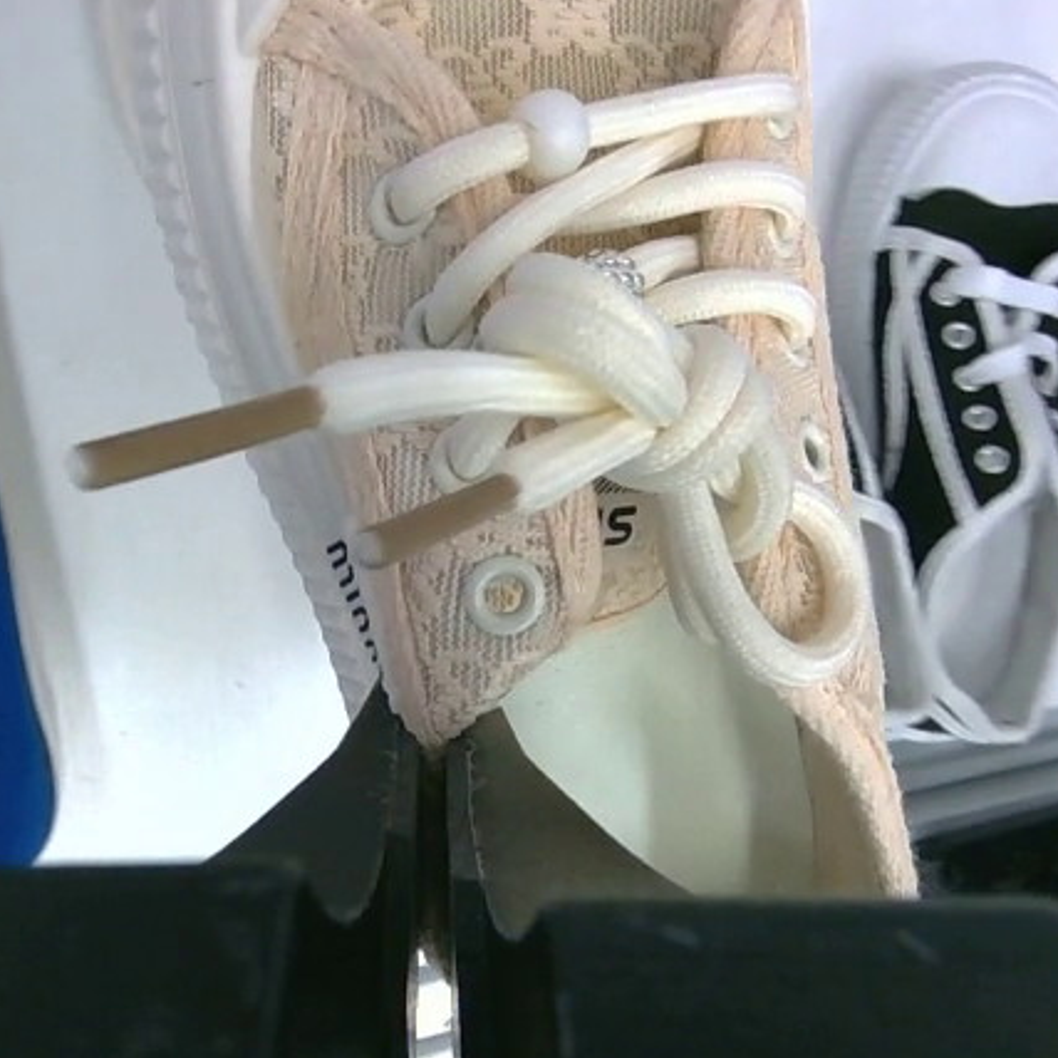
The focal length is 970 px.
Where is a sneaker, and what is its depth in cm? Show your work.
Location: (965, 273)
Edges: (966, 68), (966, 732)
Size in the image = 732 - 68 = 664 px
Physical size ≈ 22.8 cm
Distance = focal length * physical size / size in the image = 970 * 22.8 / 664 = 33.3 cm
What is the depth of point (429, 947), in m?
0.103
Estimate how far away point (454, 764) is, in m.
0.104
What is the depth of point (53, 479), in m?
0.283
